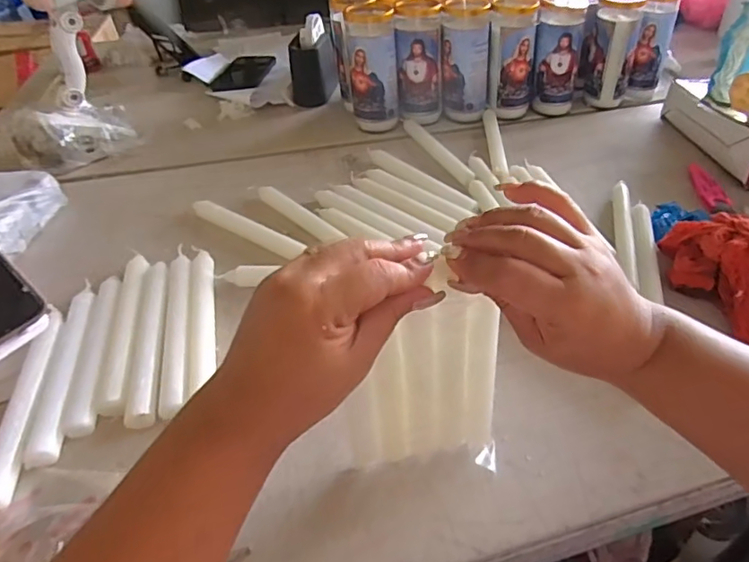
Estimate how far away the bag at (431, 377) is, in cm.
36.5
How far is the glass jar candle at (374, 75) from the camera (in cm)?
81.5
